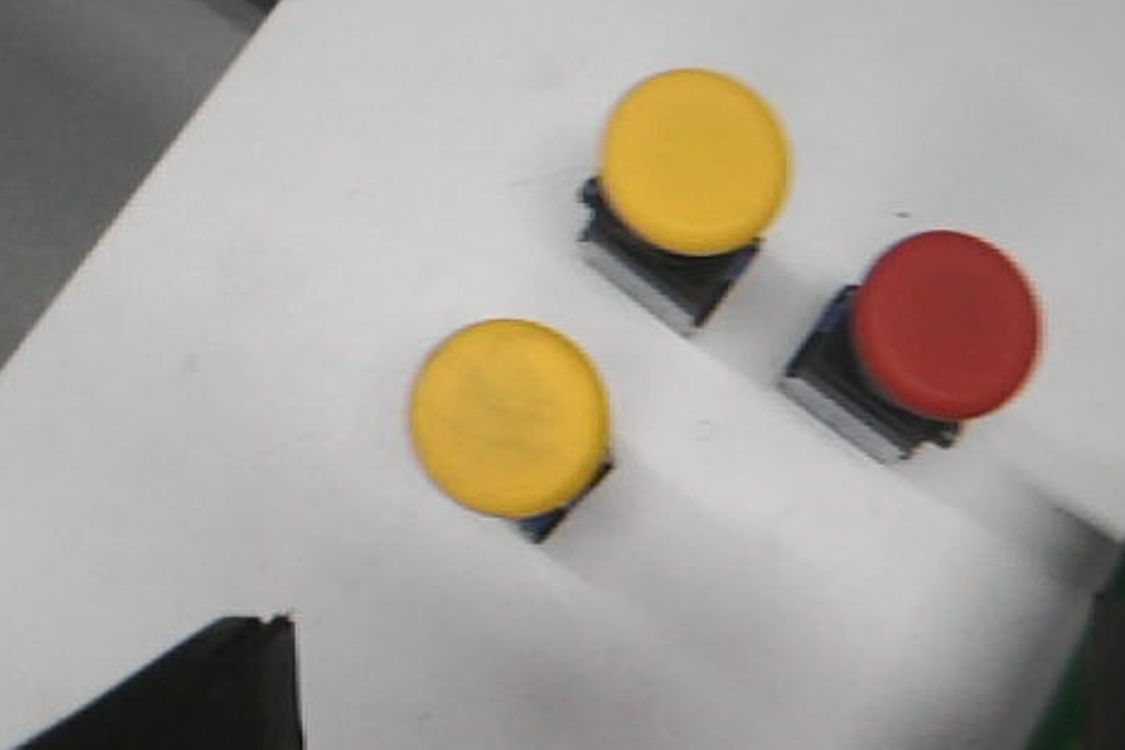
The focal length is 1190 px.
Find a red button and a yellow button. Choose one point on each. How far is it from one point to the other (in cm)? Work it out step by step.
Red button: pixel (944, 313), depth ≈ 23.8 cm
Yellow button: pixel (693, 172), depth ≈ 23.6 cm
Gap across the image ≈ 5.7 cm
Depth gap = 23.8 − 23.6 = 0.2 cm
Straight-line distance = √(gap across the image² + depth gap²) = √(5.7² + 0.2²) = 5.7 cm
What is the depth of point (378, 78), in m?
0.306
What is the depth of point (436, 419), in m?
0.222
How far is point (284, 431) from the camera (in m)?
0.290
